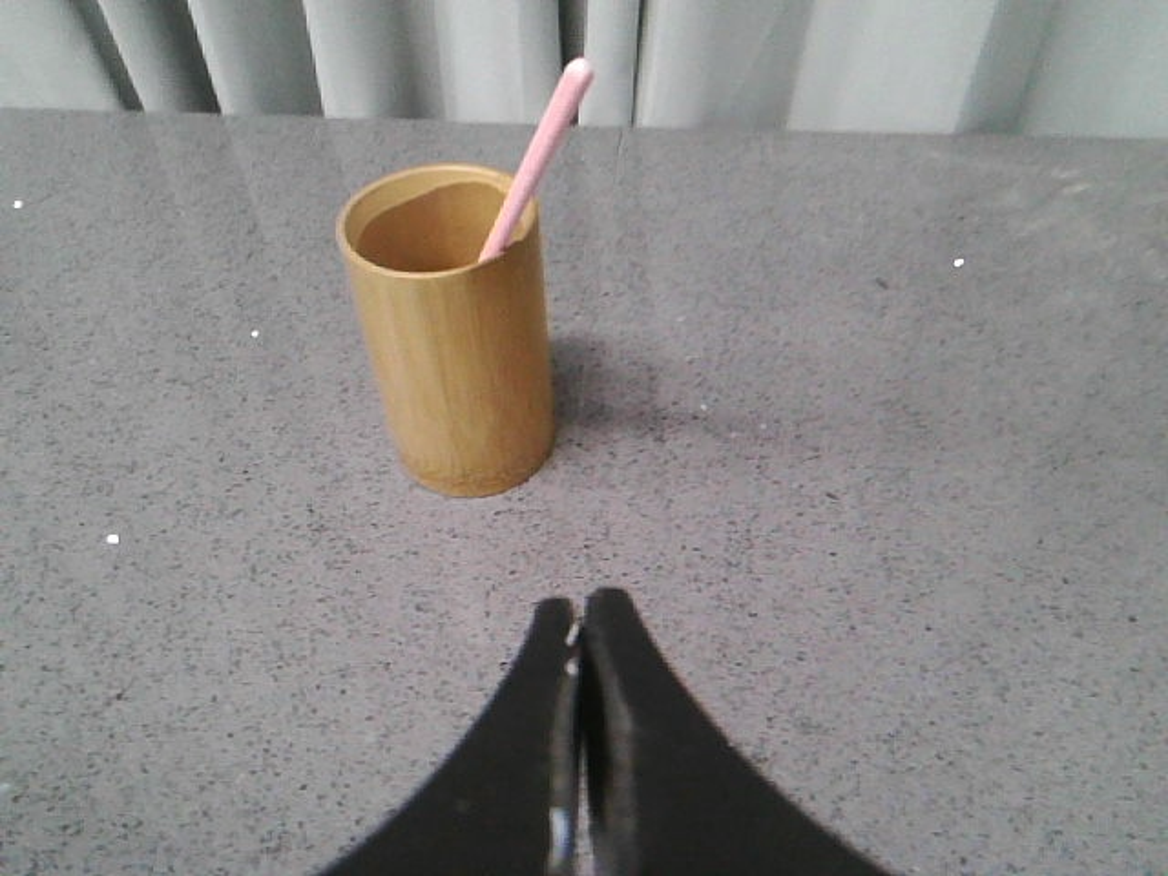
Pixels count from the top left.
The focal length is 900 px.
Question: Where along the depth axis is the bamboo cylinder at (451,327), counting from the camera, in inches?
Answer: 13.6 in

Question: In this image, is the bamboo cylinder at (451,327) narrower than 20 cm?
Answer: yes

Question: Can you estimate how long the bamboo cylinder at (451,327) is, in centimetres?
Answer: 14.8 cm

